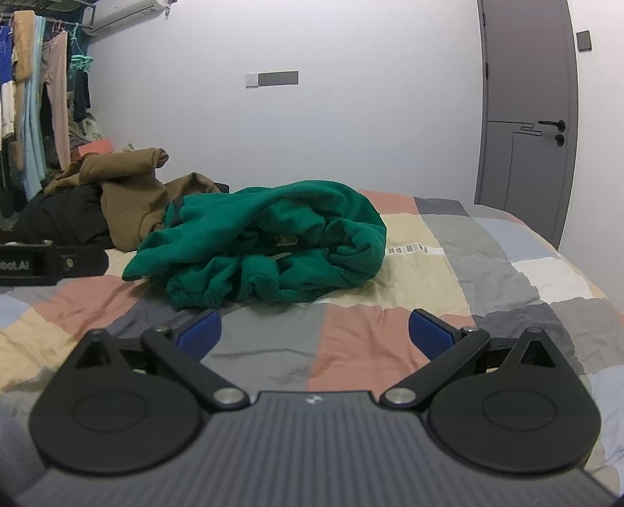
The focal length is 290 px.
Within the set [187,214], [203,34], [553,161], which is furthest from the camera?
[203,34]

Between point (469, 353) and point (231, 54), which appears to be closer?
point (469, 353)

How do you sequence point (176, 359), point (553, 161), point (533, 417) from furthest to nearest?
1. point (553, 161)
2. point (176, 359)
3. point (533, 417)

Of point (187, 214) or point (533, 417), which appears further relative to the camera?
point (187, 214)

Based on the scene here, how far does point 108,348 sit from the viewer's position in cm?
6.9

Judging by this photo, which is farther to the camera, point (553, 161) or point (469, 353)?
point (553, 161)

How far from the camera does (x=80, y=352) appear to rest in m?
0.065

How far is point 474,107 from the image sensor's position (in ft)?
5.122

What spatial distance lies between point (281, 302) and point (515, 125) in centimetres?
159.7

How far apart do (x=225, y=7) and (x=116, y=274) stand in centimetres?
188.7

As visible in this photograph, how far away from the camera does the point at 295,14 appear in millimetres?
1402

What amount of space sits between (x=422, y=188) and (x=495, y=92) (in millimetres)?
834

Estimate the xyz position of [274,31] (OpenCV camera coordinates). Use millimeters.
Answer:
(-241, -1393, 1456)

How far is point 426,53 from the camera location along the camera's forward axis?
1450mm

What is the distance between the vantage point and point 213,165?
1834mm

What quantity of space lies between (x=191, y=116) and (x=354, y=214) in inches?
66.86

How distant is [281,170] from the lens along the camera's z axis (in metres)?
1.831

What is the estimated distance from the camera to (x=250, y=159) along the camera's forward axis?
5.942 feet

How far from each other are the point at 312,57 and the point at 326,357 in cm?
178.1

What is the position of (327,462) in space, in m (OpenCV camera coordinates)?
(0.002, 0.035, 0.040)

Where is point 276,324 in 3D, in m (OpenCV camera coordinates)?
(-0.050, 0.101, 0.408)

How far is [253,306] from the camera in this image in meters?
0.440

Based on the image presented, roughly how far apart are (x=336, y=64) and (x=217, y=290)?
1680 mm
